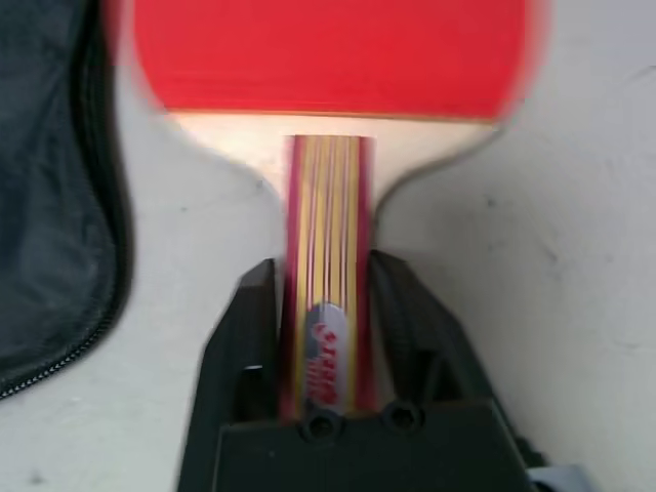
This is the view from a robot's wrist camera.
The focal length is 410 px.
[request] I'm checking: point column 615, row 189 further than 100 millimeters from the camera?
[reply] Yes
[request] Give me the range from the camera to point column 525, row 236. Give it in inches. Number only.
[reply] 6.1
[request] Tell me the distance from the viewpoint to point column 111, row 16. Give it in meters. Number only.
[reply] 0.153
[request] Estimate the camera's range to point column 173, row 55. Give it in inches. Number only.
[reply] 5.3
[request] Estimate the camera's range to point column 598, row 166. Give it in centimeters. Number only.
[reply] 15.9
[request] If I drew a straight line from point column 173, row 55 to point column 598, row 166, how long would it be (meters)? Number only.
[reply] 0.165
